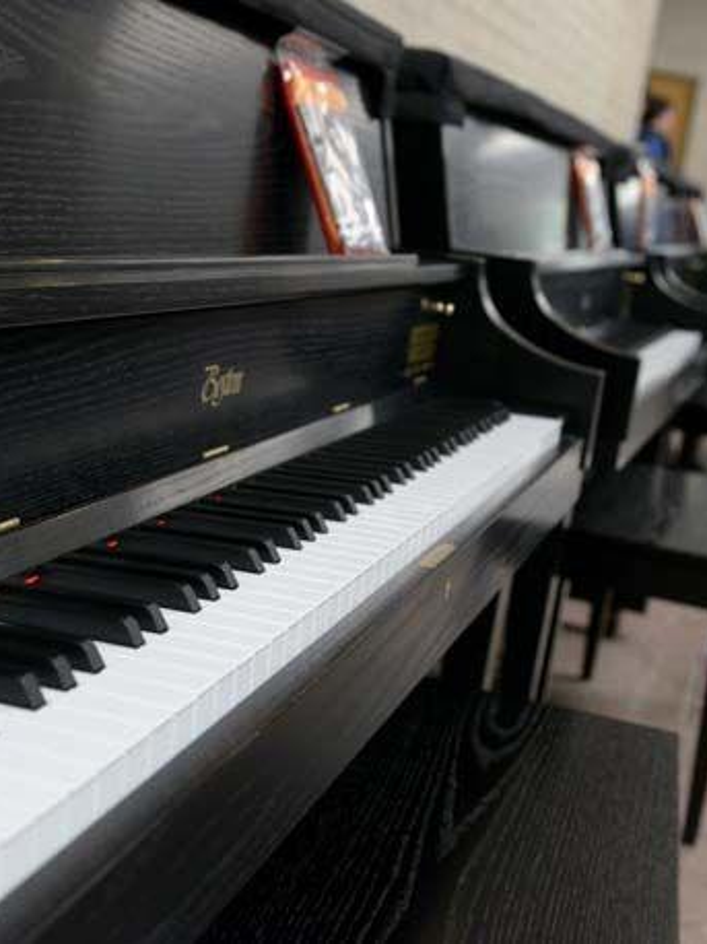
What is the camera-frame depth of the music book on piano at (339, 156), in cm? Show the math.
Edge pixels: (298, 30), (362, 255)
True span across the line of sight ≈ 32.7 cm
Apparent span = √((362 - 298)² + (255 - 30)²) = 234 px
Focal length ≈ 1160 px
Depth = focal length × true span / apparent span = 1160 × 32.7 / 234 = 162.1 cm
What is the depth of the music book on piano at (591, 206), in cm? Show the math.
Edge pixels: (582, 148), (596, 251)
True span across the line of sight ≈ 31.3 cm
Apparent span = √((596 - 582)² + (251 - 148)²) = 104 px
Depth = focal length × true span / apparent span = 1160 × 31.3 / 104 = 349.1 cm
